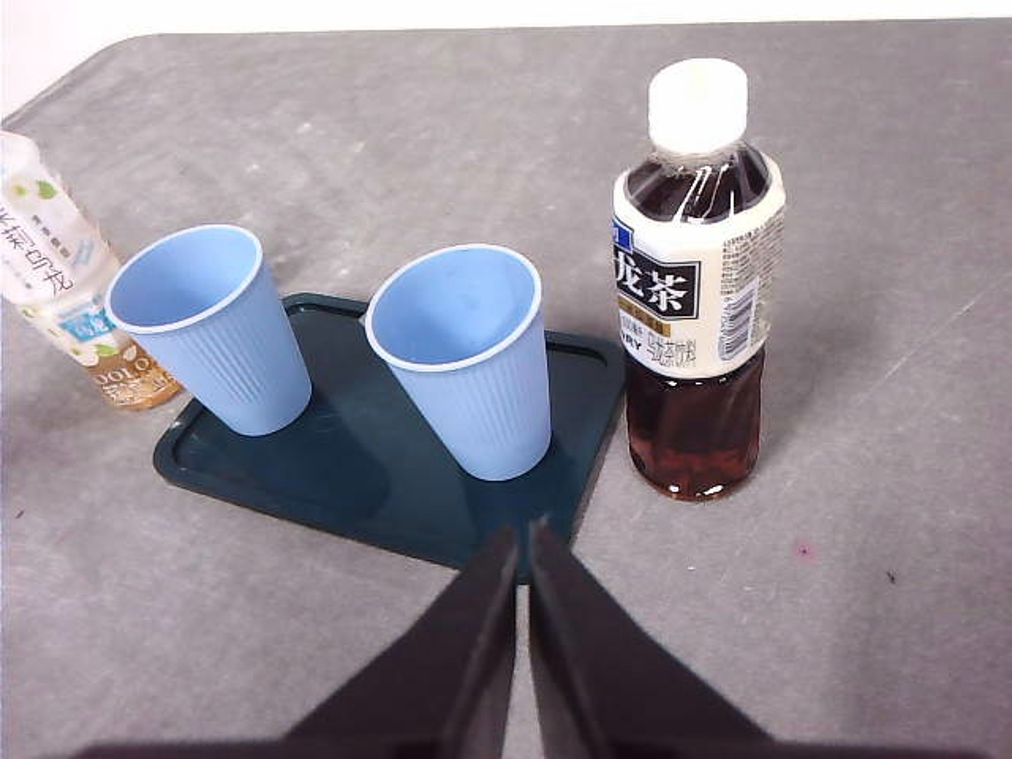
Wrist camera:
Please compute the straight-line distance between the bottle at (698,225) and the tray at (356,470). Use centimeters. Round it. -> Approximately 25 centimeters.
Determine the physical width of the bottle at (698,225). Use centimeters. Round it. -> Approximately 6 centimeters.
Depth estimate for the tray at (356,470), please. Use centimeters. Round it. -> Approximately 41 centimeters.
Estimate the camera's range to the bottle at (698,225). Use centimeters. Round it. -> Approximately 24 centimeters.
